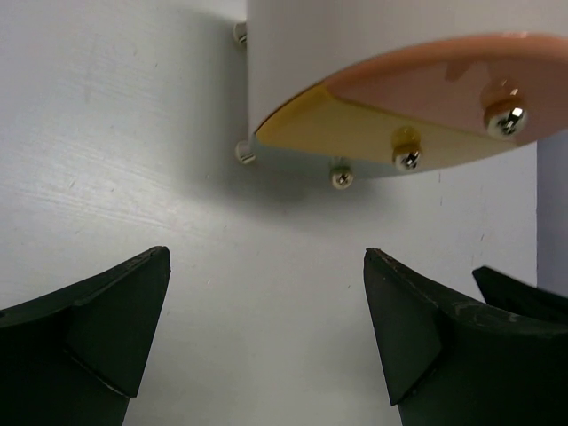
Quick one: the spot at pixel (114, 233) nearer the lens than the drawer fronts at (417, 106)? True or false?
false
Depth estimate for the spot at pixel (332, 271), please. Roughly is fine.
approx. 0.39 meters
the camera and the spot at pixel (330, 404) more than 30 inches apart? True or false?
false
